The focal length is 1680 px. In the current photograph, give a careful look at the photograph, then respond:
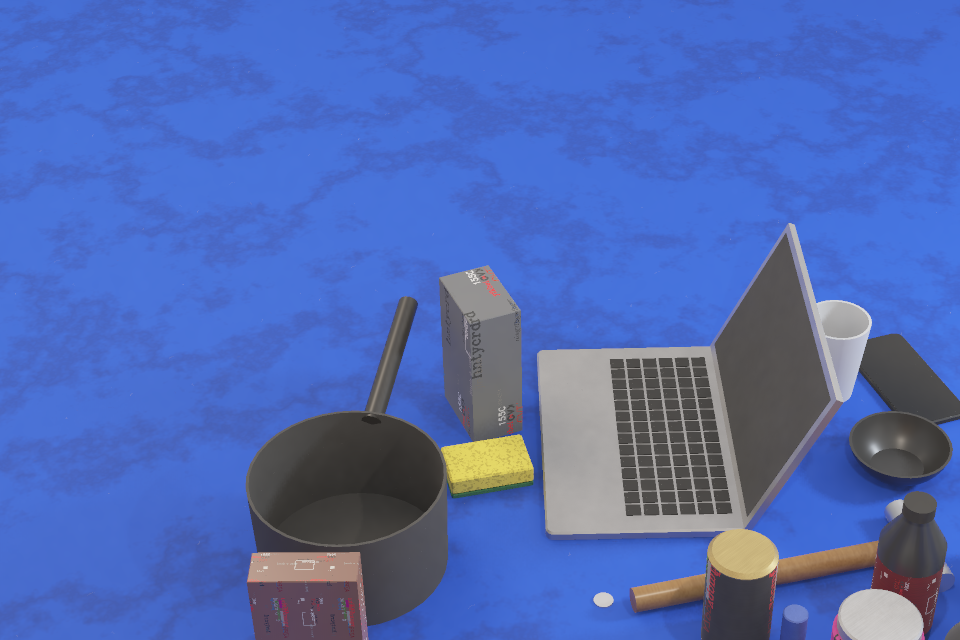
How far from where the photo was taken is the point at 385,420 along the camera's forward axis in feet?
5.733

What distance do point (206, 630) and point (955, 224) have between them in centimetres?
112.7

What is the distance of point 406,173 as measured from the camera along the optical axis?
233.6cm

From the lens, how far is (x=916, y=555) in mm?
1553

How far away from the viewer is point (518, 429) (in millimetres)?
1891

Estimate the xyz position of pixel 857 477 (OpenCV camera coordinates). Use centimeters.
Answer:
(40.8, 17.0, 182.0)

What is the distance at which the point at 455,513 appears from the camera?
1791 mm

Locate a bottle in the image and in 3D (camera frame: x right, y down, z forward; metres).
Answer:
[912,556], at (0.399, 0.218, 1.554)

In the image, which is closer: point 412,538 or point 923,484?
point 412,538

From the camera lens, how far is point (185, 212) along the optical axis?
7.450ft

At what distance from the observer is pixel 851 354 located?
6.124ft

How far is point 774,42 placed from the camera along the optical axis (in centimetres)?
261.4

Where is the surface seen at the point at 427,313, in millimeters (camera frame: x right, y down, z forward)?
(-65, -8, 2076)

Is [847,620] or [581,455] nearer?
[847,620]

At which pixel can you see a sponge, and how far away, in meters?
(487, 466), 1.810 meters

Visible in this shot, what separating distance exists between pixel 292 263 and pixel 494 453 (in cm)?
48.0

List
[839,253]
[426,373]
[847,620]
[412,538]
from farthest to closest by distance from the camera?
[839,253] → [426,373] → [412,538] → [847,620]

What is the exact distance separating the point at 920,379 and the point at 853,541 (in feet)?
0.917

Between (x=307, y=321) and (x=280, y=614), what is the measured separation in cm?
61.7
